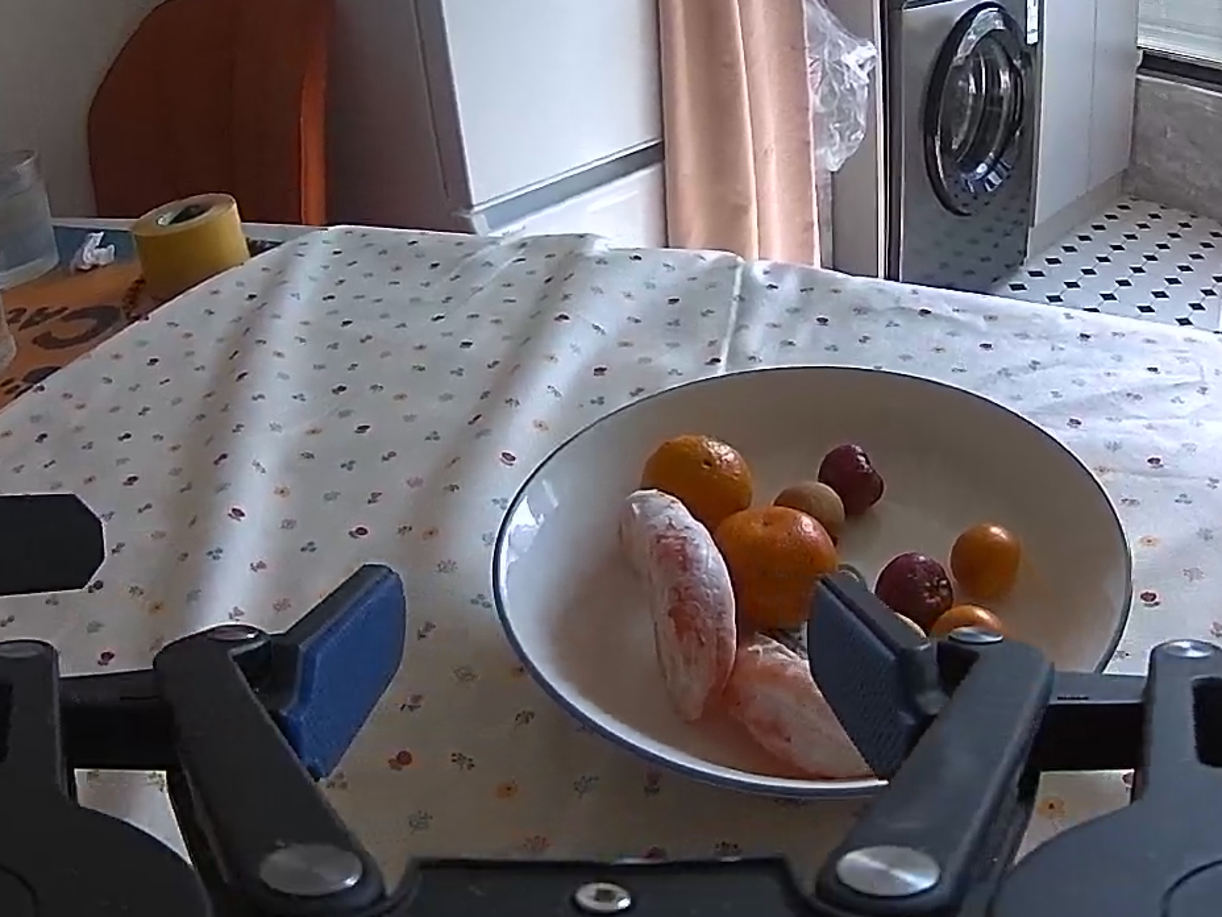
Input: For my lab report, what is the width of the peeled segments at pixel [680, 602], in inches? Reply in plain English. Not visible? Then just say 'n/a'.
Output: It measures about 1.0 inches.
